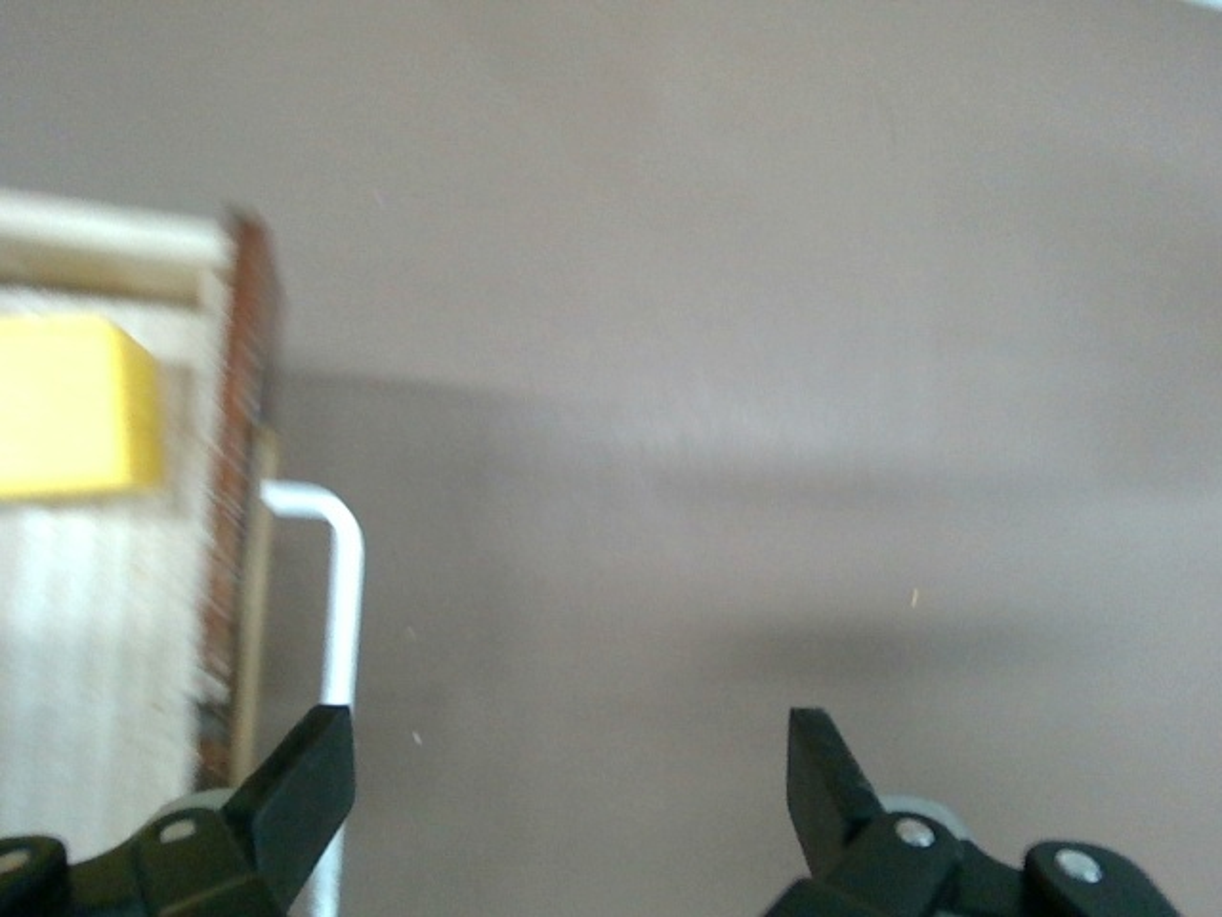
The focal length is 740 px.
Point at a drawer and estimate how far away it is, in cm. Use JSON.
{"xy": [96, 631], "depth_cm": 30.0}
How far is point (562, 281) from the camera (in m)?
0.432
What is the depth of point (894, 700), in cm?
46.7
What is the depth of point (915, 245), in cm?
50.0
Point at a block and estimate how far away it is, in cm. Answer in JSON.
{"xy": [69, 407], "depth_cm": 26.3}
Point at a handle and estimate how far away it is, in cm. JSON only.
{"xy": [340, 572], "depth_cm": 38.6}
